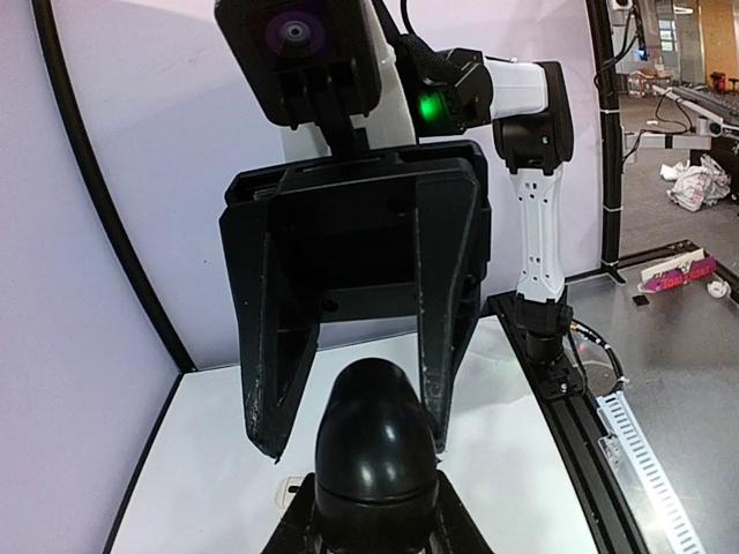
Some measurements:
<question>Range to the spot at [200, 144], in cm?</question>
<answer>65.8cm</answer>
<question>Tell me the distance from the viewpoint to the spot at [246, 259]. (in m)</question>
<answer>0.124m</answer>
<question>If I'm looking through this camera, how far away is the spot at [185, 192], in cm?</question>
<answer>70.2cm</answer>
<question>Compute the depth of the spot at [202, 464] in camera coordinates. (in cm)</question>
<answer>59.5cm</answer>
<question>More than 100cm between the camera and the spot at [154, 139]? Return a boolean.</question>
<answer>false</answer>
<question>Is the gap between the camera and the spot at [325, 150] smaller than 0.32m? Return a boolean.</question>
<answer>true</answer>
